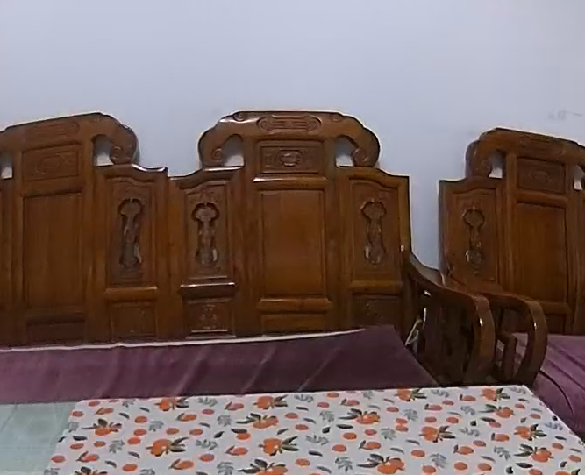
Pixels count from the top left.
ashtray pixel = Can't see any ashtray
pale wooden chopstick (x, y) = Not in this picture
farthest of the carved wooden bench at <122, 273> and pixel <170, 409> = carved wooden bench at <122, 273>
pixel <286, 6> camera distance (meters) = 1.55
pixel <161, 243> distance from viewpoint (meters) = 1.53
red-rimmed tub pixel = No red-rimmed tub in view
